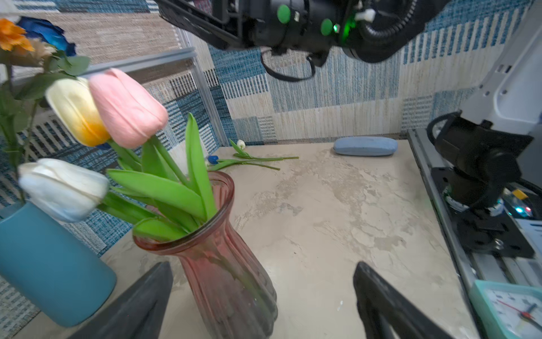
> camera to the blue case distance pls
(Unit: mm) Answer in JSON.
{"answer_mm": 526}
> Range to the spot at (x=267, y=87)? (Unit: mm) Answer in JSON.
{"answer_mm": 717}
> Does the camera see the spot at (x=433, y=21) at a greater distance than the spot at (x=68, y=325)? Answer in JSON.
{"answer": true}
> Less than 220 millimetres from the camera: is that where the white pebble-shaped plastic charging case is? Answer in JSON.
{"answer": null}
